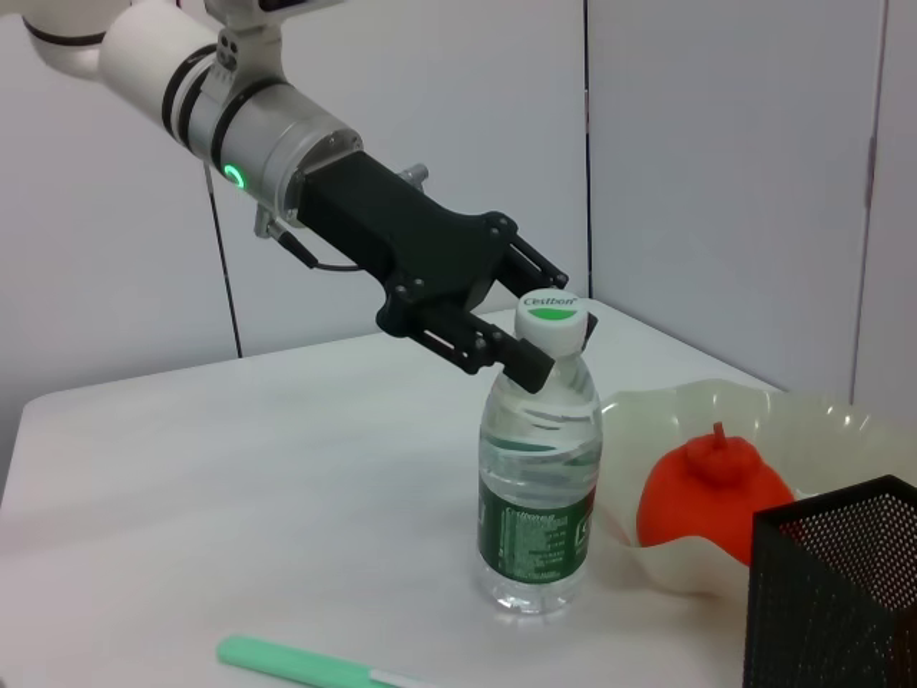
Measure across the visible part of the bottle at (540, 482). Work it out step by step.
Actual size ≈ 16.8 cm
Endpoints: (538, 612), (543, 288)
Apparent size = √((543 - 538)² + (612 - 288)²) = 324 px
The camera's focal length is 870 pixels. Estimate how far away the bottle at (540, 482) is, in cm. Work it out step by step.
Distance = focal length · actual size / apparent size = 870 · 16.8 / 324 = 45.1 cm
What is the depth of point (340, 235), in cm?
38.8
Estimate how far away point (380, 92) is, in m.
0.849
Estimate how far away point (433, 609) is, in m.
0.474
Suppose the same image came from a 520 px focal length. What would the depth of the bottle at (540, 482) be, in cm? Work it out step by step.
Distance = focal length · actual size / apparent size = 520 · 16.8 / 324 = 27.0 cm
